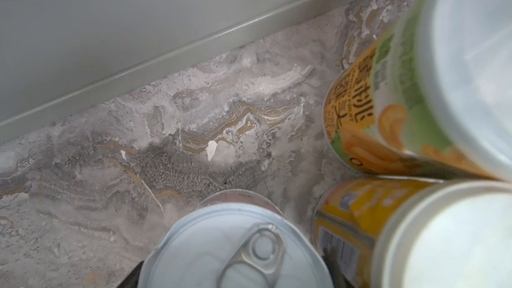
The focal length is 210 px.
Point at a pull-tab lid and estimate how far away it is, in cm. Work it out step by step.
Pixel: (208, 271)
Edge pixels: (142, 266), (325, 266)
Size in the image = 325 − 142 = 183 px
Physical size ≈ 6.8 cm
Distance = focal length × physical size ÷ size in the image = 210 × 6.8 ÷ 183 = 7.8 cm
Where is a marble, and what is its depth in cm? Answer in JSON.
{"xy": [62, 205], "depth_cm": 14.6}
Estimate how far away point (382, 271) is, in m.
0.065
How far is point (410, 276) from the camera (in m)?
0.062
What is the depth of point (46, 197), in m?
0.147
